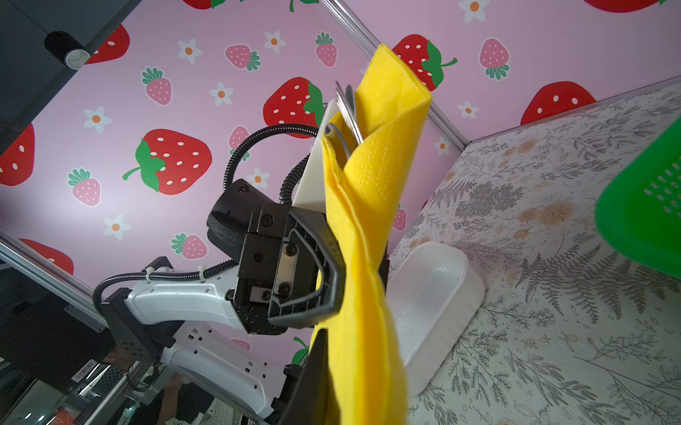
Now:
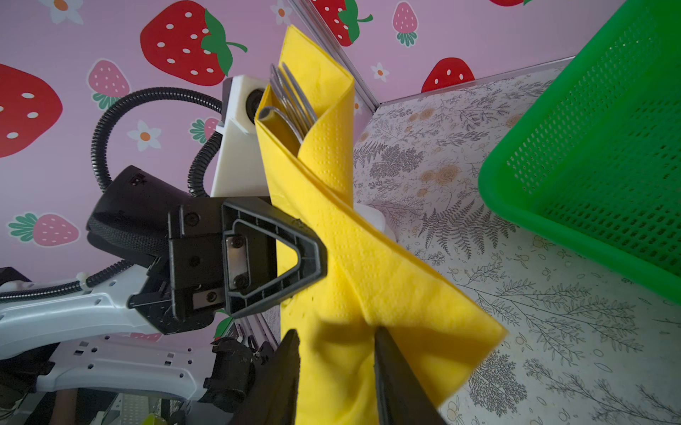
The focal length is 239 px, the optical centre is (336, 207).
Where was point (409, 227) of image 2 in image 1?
[504, 275]
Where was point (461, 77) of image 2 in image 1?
[574, 101]
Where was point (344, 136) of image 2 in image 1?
moved
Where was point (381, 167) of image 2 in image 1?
[469, 206]
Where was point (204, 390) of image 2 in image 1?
[271, 410]
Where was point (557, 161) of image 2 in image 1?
out of view
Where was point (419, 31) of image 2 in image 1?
[511, 62]
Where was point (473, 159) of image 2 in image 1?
[596, 193]
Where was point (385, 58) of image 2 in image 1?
[473, 95]
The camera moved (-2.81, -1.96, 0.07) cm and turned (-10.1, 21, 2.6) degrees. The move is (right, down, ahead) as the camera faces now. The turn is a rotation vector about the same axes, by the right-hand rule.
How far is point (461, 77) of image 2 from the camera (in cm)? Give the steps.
Same point in image 1: (574, 101)
Lens distortion: small, but non-square pixels can throw off triangulation
Estimated depth ≈ 59.8 cm
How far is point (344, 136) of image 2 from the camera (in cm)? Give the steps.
Same point in image 1: it moved, so can't triangulate
Estimated depth ≈ 9.6 cm
